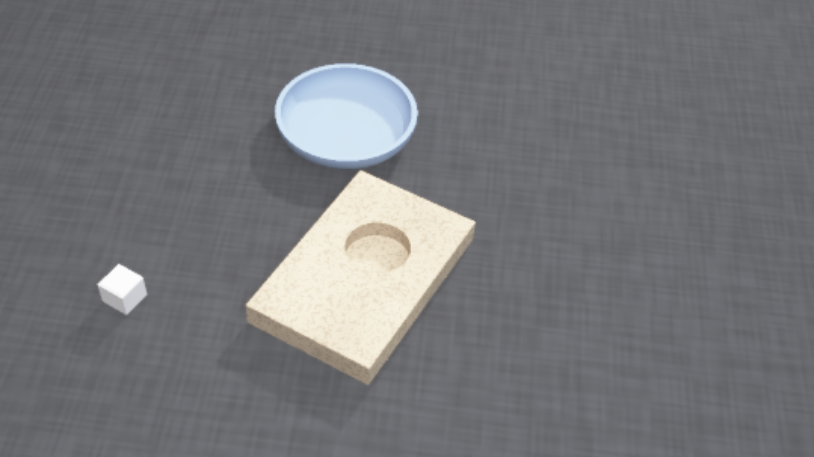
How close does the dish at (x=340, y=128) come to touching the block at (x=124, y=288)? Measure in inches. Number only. 5.9
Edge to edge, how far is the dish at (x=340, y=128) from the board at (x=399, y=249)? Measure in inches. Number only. 0.4
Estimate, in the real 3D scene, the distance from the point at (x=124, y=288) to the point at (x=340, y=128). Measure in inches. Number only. 8.2
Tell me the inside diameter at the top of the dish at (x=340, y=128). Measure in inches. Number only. 3.7
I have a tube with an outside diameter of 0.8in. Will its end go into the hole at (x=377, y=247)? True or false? true
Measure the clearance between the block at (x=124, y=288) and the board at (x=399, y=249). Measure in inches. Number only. 2.7
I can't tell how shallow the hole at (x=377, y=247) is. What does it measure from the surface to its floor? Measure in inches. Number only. 0.5
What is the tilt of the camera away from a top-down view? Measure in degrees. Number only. 42
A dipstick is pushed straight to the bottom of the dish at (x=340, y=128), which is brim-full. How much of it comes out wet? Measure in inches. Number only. 0.5
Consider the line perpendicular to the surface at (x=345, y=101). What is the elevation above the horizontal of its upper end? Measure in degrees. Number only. 90
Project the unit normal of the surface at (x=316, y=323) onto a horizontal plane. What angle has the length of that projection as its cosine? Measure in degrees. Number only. 90
